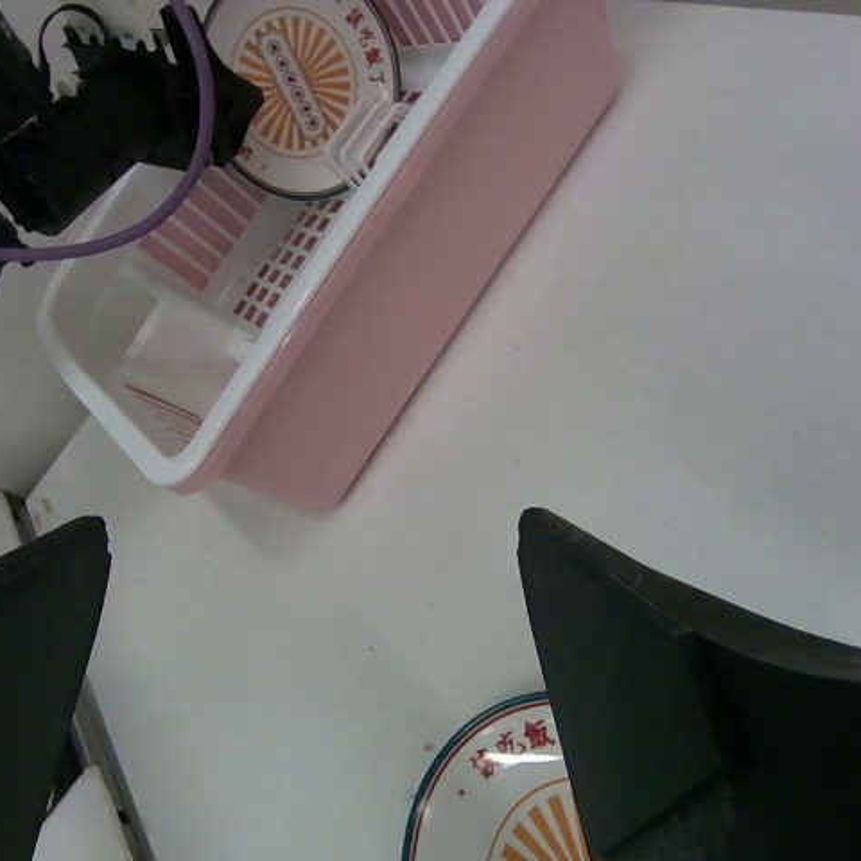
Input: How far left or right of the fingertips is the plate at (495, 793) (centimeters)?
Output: right by 8.6
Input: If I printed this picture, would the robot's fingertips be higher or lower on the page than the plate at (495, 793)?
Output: higher
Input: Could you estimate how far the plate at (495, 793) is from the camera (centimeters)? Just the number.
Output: 35.7
